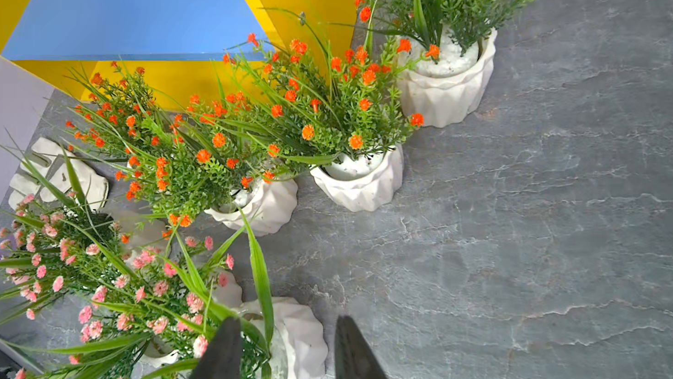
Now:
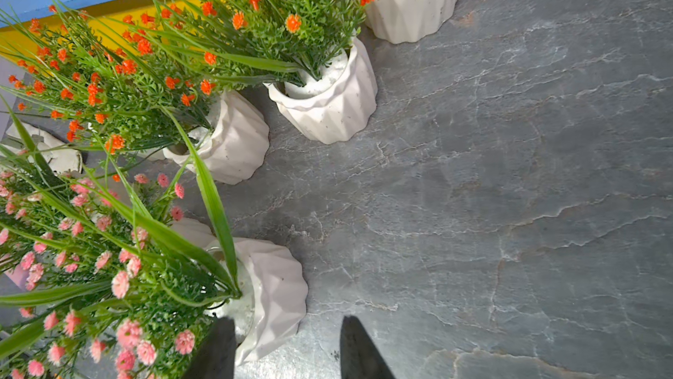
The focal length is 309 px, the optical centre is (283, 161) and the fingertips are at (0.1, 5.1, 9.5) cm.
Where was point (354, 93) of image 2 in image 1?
[388, 178]
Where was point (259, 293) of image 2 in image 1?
[292, 362]
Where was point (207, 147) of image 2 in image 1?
[248, 210]
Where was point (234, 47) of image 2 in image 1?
[295, 143]
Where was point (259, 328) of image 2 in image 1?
out of view
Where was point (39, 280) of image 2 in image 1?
[98, 336]
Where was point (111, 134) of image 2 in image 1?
[175, 207]
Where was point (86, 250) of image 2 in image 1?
[145, 313]
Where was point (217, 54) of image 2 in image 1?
[279, 147]
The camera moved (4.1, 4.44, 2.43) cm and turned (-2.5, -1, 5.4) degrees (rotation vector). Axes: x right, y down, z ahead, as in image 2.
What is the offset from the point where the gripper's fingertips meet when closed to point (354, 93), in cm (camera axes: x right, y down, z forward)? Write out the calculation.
In image 1: (388, 178)
Lens distortion: small, but non-square pixels can throw off triangulation
Estimated depth ≈ 25.1 cm
Right of the camera ≈ 5.8 cm
Down from the camera ≈ -5.1 cm
Offset = (right, down, depth) - fingertips = (5.8, -5.1, 25.1) - (0.1, 5.1, 9.5) = (5.7, -10.2, 15.6) cm
Between the fingers? no
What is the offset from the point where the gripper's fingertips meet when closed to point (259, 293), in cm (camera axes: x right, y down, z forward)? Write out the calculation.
In image 1: (292, 362)
Lens distortion: small
Corrected for the turn = (292, 362) rotated by (2.5, 1, -5.4) degrees = (315, 342)
Disparity in x = 315 - 259 = 56 px
Pixels from centre = 315 - 283 = 32 px
Depth = (focal length × move right - pixels from centre × move ahead) / disparity = (309 × 4.1 - 32 × 2.43) / 56 = (1266.9 - 77.76) / 56 = 1189.14 / 56 = 21.2 cm
Right of the camera ≈ -1.7 cm
Down from the camera ≈ 8.4 cm
Offset = (right, down, depth) - fingertips = (-1.7, 8.4, 21.2) - (0.1, 5.1, 9.5) = (-1.8, 3.3, 11.7) cm
Between the fingers? no
